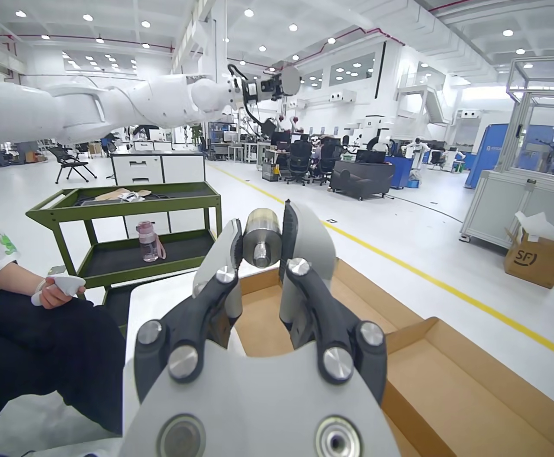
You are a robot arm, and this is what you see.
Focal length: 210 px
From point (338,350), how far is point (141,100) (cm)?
Roughly 59.1cm
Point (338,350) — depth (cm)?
Roughly 5.9cm
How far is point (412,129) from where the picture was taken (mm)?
Roughly 5239mm
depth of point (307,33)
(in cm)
Roughly 506.5cm
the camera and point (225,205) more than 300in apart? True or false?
False
